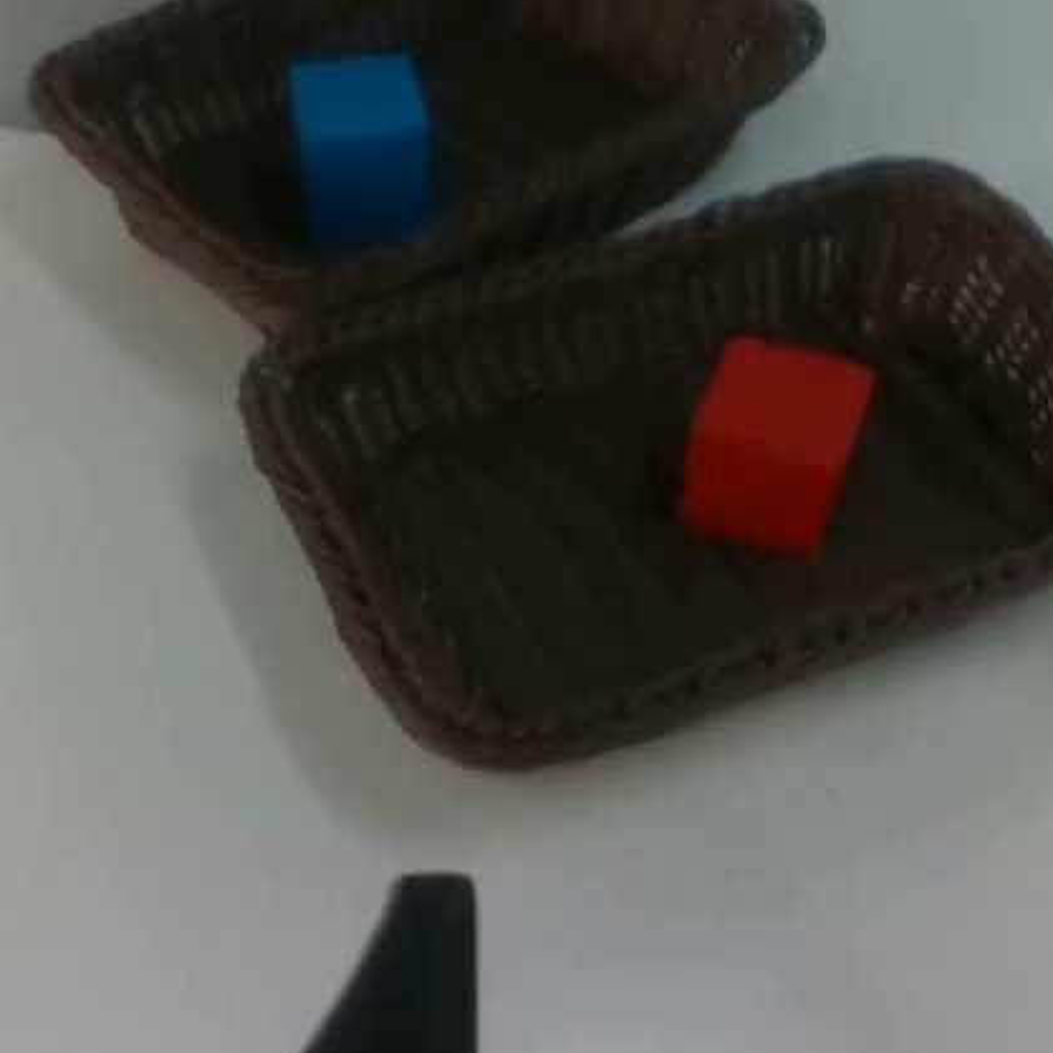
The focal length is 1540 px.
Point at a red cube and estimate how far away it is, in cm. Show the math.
Position in the image: (781, 412)
Endpoints: (741, 540), (801, 350)
Span in the image = √((801 - 741)² + (540 - 350)²) = 199 px
Physical span ≈ 6.7 cm
Depth = focal length × physical span / span in the image = 1540 × 6.7 / 199 = 51.8 cm
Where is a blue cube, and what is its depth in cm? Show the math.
Position in the image: (359, 107)
Endpoints: (301, 158), (429, 141)
Span in the image = √((429 - 301)² + (158 - 141)²) = 129 px
Physical span ≈ 4.9 cm
Depth = focal length × physical span / span in the image = 1540 × 4.9 / 129 = 58.5 cm
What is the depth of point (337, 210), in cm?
61.5
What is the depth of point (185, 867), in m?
0.468
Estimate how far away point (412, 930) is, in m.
0.103
